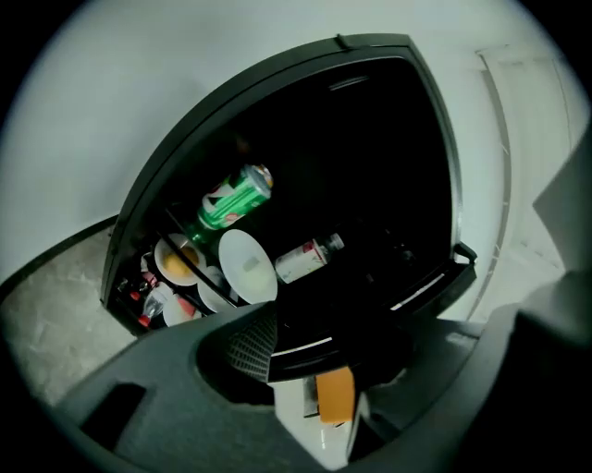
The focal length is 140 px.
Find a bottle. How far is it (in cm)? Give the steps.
Pixel: (315, 253)
Edges: (303, 245), (316, 269)
Size in the image = √((316 − 303)² + (269 − 245)²) = 27 px
Physical size ≈ 6.6 cm
Distance = focal length × physical size / size in the image = 140 × 6.6 / 27 = 34.2 cm
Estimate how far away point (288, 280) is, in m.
0.336
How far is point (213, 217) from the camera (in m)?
0.197
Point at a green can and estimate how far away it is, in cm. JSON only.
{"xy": [245, 189], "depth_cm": 18.2}
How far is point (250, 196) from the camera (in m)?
0.190
